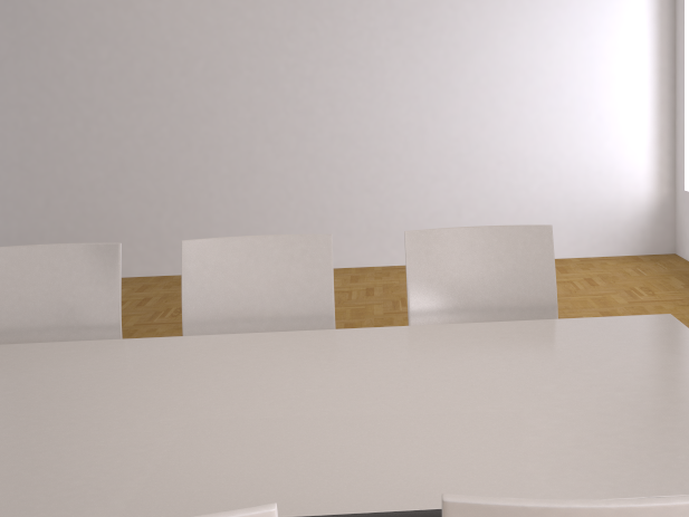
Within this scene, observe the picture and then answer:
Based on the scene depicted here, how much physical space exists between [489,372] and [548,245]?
933 millimetres

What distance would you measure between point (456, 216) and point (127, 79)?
2.65 m

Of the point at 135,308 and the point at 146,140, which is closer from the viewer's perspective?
the point at 135,308

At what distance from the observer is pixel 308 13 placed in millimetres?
7302

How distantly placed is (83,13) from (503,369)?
5.91 meters

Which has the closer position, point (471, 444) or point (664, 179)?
point (471, 444)

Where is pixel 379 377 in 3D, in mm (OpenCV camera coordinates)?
(81, 275, 2294)

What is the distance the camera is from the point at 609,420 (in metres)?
1.93

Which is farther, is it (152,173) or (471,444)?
(152,173)

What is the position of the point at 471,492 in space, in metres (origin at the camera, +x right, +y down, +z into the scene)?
(0.21, 0.39, 1.63)

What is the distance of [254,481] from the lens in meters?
1.74

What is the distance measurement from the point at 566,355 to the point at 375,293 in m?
4.29

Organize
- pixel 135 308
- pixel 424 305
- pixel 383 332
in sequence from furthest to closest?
pixel 135 308
pixel 424 305
pixel 383 332

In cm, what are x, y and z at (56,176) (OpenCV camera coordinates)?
(-214, -61, 757)

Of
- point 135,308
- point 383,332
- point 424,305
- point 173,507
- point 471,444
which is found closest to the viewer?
point 173,507

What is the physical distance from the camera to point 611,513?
1089 millimetres

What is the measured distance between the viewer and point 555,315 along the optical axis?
3.09 m

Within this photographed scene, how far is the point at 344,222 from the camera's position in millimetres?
7565

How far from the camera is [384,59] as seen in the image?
24.1ft

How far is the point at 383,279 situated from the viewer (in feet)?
23.3

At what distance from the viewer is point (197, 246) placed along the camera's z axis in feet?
10.4

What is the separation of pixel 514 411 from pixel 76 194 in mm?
6107

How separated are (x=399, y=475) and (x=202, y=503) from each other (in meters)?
0.33
